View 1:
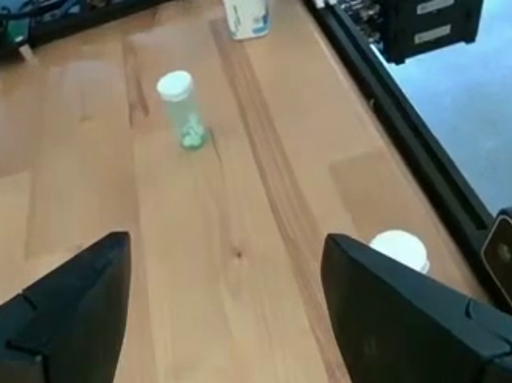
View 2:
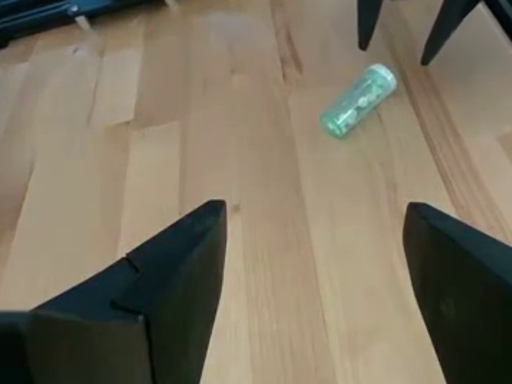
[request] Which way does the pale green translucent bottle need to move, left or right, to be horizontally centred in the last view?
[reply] left
